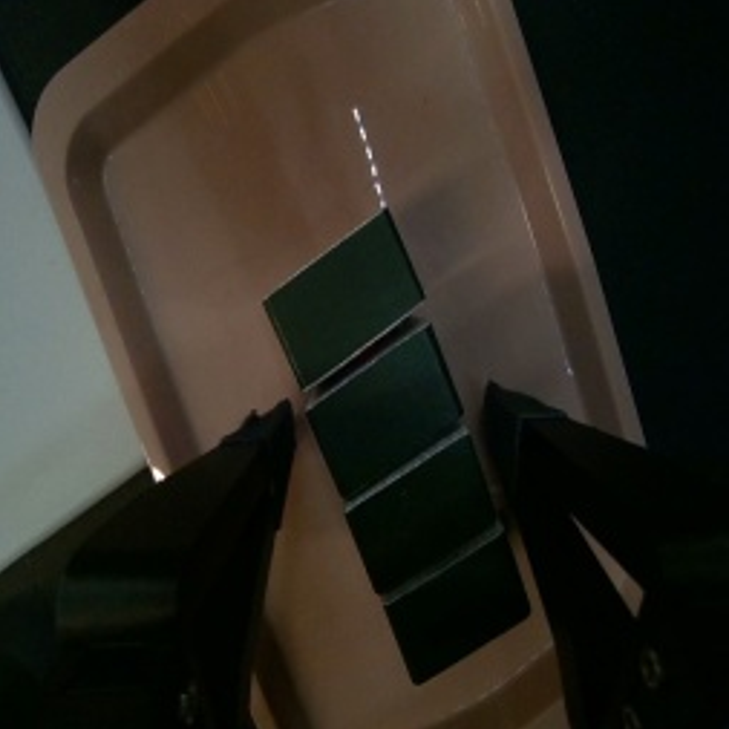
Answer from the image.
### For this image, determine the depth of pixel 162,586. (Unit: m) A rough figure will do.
0.07 m

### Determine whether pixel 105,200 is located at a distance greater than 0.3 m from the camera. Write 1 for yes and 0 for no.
0

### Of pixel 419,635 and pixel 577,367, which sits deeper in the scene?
pixel 577,367

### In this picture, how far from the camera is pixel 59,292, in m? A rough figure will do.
0.15 m

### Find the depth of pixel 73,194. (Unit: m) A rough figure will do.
0.14 m

